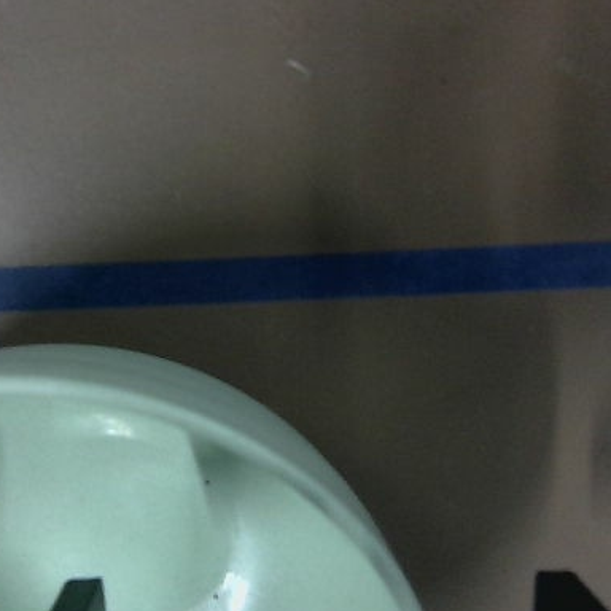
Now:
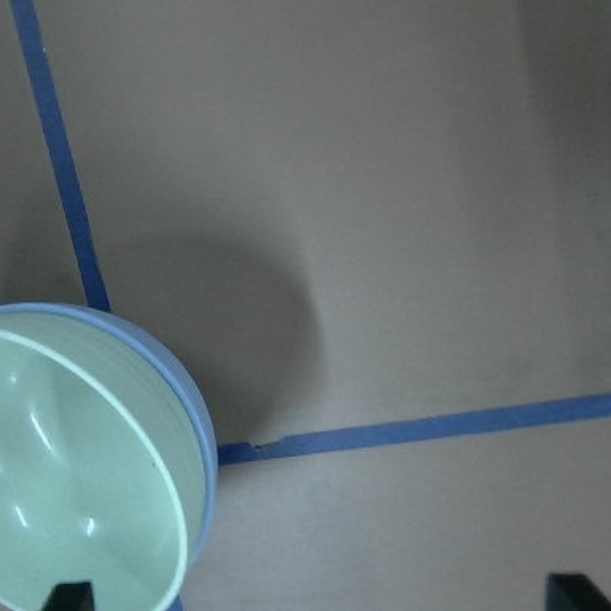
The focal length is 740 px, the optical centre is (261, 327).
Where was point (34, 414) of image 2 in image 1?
out of view
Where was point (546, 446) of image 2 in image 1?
out of view
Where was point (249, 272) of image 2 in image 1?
out of view
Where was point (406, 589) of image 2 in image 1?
out of view
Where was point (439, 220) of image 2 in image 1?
out of view
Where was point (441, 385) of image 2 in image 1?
out of view
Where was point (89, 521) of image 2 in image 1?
out of view
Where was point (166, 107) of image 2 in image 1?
out of view
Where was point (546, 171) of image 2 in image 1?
out of view
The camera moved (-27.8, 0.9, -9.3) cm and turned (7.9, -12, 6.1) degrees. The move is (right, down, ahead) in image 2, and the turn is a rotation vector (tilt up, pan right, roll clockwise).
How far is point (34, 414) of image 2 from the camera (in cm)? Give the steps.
Match in image 1: out of view, so can't triangulate
Estimated depth ~ 32.8 cm
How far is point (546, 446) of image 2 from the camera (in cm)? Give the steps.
Match in image 1: out of view, so can't triangulate
Estimated depth ~ 29.9 cm
